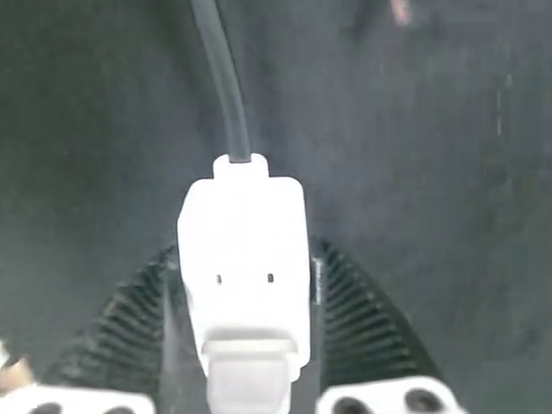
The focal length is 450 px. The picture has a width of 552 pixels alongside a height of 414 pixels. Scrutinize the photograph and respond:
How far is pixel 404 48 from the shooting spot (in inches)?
4.68

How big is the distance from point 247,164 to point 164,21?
0.144 ft

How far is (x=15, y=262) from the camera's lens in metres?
0.16

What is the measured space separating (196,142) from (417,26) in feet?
0.23

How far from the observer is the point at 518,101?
12.5 centimetres

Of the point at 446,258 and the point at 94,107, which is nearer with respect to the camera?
the point at 94,107

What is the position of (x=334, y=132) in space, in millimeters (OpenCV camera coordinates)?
(17, -22, 132)

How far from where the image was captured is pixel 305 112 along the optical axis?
0.13 m

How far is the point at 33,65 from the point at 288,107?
0.07m

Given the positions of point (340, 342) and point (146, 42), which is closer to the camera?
point (340, 342)

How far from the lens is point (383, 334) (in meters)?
0.10

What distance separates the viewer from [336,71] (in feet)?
0.40

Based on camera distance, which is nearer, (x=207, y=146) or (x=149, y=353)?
(x=149, y=353)

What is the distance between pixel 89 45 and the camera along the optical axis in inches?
4.82

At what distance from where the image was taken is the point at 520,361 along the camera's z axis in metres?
0.18

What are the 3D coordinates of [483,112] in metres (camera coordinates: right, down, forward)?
(0.058, -0.026, 0.127)

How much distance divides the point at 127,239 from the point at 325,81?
8.5 centimetres

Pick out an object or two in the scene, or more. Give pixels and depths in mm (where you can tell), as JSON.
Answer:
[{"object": "white connector", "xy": [242, 291], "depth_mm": 115}, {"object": "black lead", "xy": [218, 64]}]
